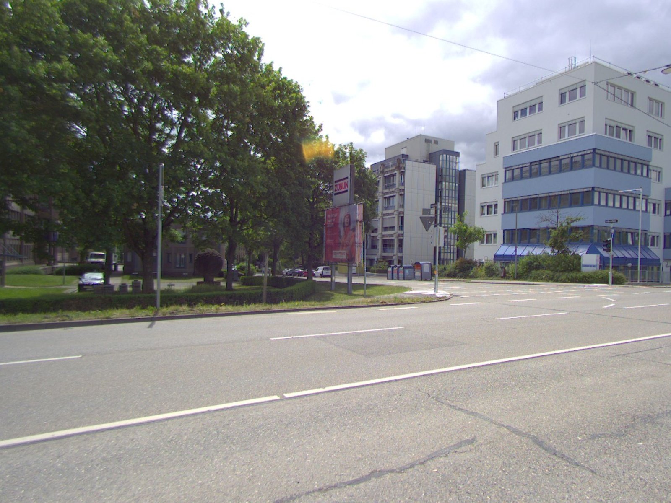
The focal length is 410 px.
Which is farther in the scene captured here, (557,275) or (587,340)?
(557,275)

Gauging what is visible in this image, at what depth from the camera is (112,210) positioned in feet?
51.0

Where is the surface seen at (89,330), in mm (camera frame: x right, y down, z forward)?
(-4912, 1512, 8462)

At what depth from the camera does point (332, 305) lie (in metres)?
12.7

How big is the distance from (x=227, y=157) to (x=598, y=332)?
14720 millimetres

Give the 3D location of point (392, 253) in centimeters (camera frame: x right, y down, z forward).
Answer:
(945, 32, 6784)

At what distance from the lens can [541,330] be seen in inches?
325

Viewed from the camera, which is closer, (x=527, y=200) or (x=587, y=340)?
(x=587, y=340)

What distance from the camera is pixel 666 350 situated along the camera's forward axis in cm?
645

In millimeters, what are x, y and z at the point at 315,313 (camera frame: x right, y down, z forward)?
(-533, 1624, 11269)

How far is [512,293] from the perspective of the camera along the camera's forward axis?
57.5 feet

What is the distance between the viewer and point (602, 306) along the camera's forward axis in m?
12.5

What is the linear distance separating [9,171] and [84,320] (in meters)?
9.38

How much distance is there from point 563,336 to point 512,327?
0.96 meters

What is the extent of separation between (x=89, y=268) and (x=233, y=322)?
44.9 metres

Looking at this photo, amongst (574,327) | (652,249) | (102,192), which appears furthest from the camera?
(652,249)

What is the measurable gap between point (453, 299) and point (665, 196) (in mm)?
47709

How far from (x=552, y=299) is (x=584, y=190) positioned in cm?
3781

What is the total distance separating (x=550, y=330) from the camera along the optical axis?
327 inches

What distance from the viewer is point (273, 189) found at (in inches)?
852

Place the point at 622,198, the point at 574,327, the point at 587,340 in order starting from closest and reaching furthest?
the point at 587,340 < the point at 574,327 < the point at 622,198

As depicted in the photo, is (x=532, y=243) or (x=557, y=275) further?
(x=532, y=243)

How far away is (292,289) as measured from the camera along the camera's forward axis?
18.6 meters
